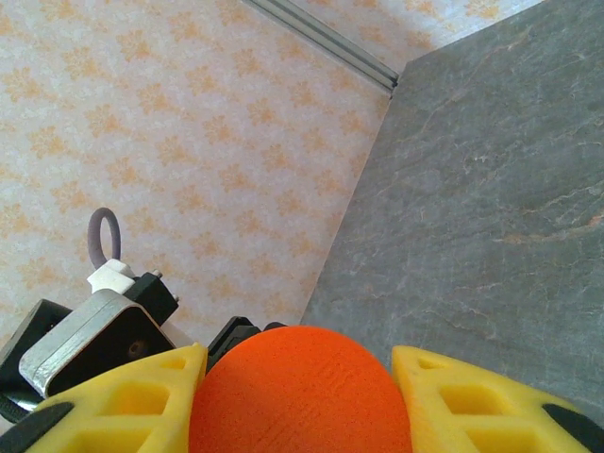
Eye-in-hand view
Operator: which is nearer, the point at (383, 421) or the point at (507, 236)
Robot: The point at (383, 421).
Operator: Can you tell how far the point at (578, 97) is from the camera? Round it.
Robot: About 37 centimetres.
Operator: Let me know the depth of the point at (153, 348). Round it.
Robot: About 16 centimetres.
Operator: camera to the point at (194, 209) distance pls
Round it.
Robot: About 71 centimetres.
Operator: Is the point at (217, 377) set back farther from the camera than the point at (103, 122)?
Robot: Nope.
